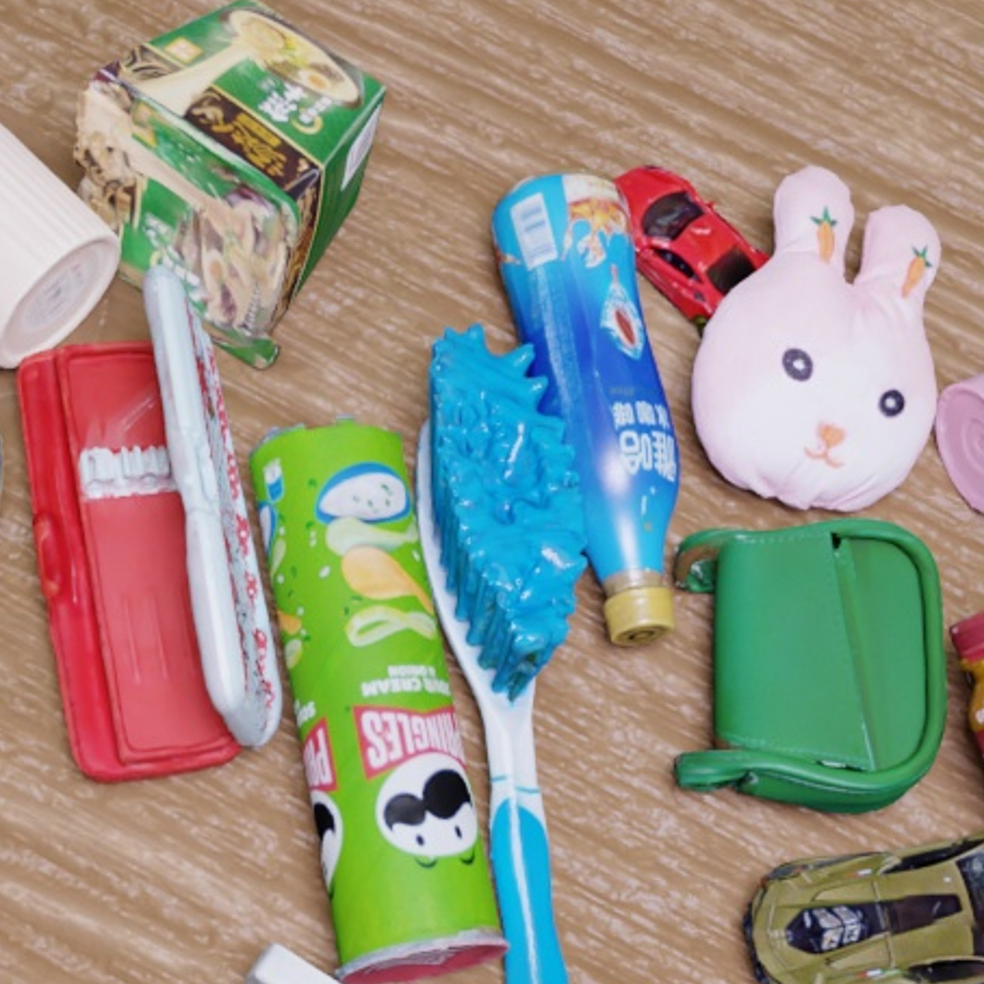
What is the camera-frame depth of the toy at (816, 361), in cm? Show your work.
Opposite edges: (814, 166), (814, 508)
True span across the view ≈ 15.9 cm
Apparent span = 508 - 166 = 342 px
Focal length ≈ 1990 px
Depth = focal length × true span / apparent span = 1990 × 15.9 / 342 = 92.5 cm
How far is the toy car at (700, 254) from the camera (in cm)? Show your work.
Opposite edges: (615, 178), (731, 291)
True span across the view ≈ 7.7 cm
Apparent span = √((731 - 615)² + (291 - 178)²) = 162 px
Depth = focal length × true span / apparent span = 1990 × 7.7 / 162 = 94.6 cm
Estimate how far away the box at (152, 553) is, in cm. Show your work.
Opposite edges: (145, 276), (233, 755)
True span across the view ≈ 20.4 cm
Apparent span = √((233 - 145)² + (755 - 276)²) = 487 px
Depth = focal length × true span / apparent span = 1990 × 20.4 / 487 = 83.4 cm
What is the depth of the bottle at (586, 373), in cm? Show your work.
Opposite edges: (547, 175), (648, 643)
True span across the view ≈ 21.7 cm
Apparent span = √((648 - 547)² + (643 - 175)²) = 479 px
Depth = focal length × true span / apparent span = 1990 × 21.7 / 479 = 90.2 cm
